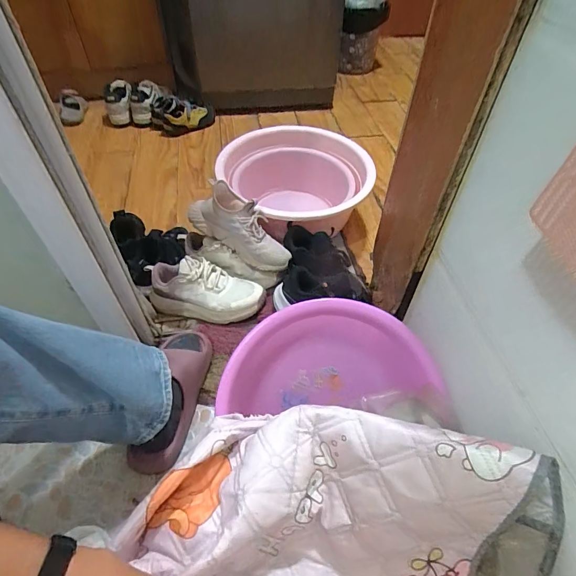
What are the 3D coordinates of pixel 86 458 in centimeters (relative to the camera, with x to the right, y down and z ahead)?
(-35.1, 29.8, 66.3)

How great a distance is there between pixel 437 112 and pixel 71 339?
542 millimetres

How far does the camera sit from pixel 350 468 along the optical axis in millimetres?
455

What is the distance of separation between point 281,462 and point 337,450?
0.229 ft

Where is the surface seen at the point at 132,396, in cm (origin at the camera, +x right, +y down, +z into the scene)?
(-21.6, 15.1, 52.8)

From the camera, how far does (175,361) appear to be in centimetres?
70.0

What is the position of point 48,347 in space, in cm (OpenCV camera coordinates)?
(-27.6, 6.8, 43.7)

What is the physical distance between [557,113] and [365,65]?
4.895ft

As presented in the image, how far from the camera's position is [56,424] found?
1.523 ft

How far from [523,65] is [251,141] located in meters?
0.748

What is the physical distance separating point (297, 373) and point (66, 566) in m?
0.415

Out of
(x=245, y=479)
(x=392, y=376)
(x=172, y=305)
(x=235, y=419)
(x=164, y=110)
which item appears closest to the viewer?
(x=245, y=479)

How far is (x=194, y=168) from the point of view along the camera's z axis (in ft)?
3.996

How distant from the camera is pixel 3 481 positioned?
632 millimetres

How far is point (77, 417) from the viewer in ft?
1.586

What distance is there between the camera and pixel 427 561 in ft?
1.441

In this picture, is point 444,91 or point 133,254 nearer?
point 444,91

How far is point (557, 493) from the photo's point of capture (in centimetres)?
39.0

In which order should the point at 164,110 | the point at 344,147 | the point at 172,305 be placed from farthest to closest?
the point at 164,110
the point at 344,147
the point at 172,305

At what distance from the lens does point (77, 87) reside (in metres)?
1.397

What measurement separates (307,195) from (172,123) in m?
0.575

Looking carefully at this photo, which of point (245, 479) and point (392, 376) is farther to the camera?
point (392, 376)
